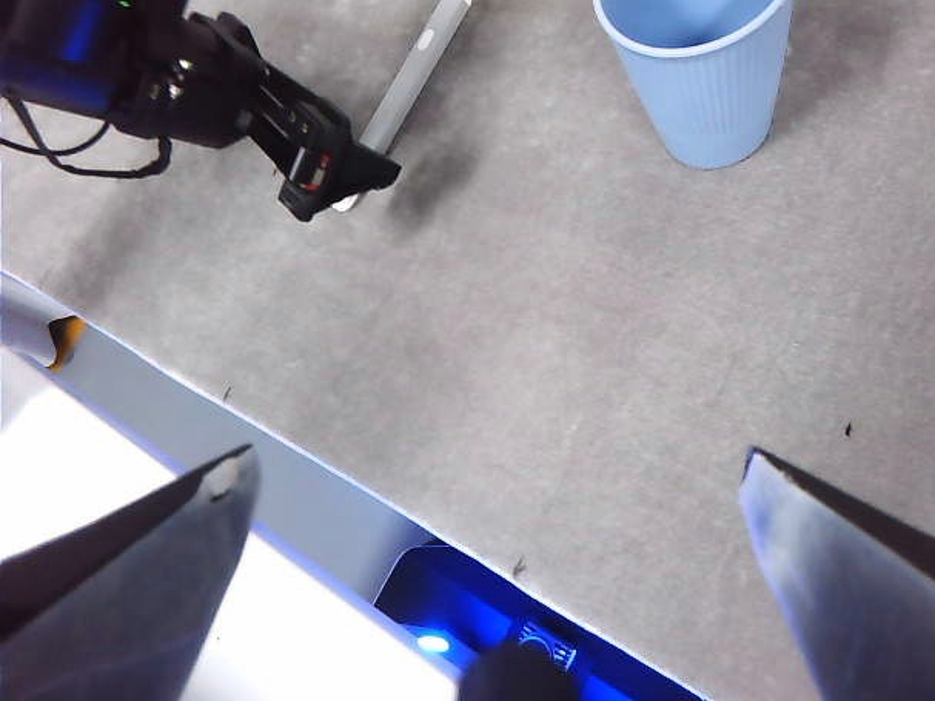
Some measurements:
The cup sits 28.7 centimetres from the gripper's fingertips.
